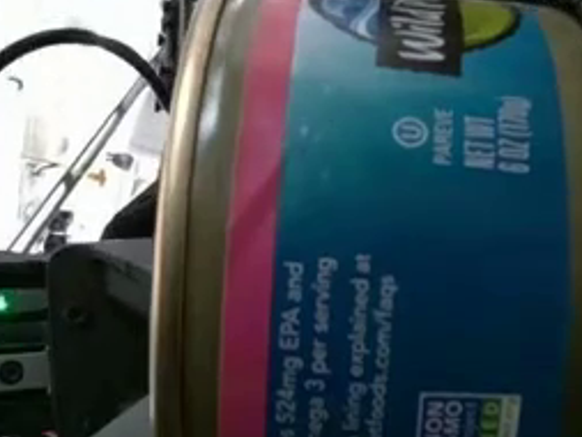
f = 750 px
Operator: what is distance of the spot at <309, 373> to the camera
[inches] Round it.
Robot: 3 in
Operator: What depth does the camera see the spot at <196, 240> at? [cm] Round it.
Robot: 7 cm
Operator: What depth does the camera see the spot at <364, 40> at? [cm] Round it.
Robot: 8 cm
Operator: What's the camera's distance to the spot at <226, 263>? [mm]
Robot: 74 mm
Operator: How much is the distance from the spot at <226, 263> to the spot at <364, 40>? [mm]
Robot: 30 mm
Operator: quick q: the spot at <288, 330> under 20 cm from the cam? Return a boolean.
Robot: true
